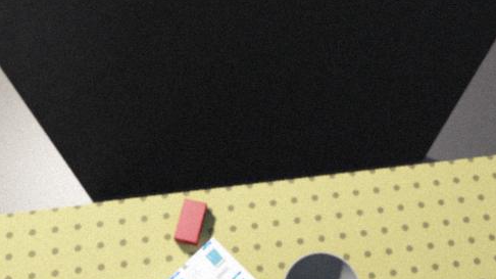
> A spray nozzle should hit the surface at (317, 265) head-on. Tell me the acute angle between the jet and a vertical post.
62°
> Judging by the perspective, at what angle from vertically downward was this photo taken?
24°
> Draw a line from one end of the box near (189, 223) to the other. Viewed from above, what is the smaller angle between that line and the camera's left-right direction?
77°
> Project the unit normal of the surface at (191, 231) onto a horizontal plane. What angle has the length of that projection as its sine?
0°
